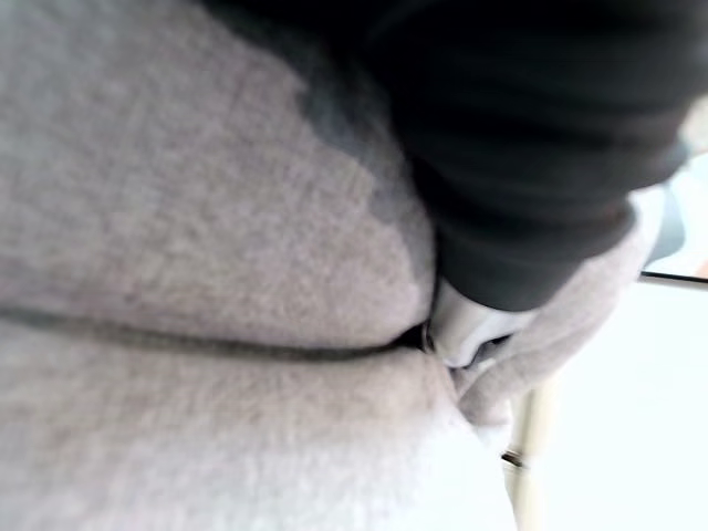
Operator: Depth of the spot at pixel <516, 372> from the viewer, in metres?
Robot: 0.113 m.
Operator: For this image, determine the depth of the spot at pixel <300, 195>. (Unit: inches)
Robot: 2.7 in.
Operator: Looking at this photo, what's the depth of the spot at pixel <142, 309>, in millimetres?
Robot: 69 mm.
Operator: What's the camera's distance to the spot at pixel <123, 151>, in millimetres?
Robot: 57 mm.
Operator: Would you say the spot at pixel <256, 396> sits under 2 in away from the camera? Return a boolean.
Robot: False
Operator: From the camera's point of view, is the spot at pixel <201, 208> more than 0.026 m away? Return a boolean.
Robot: True
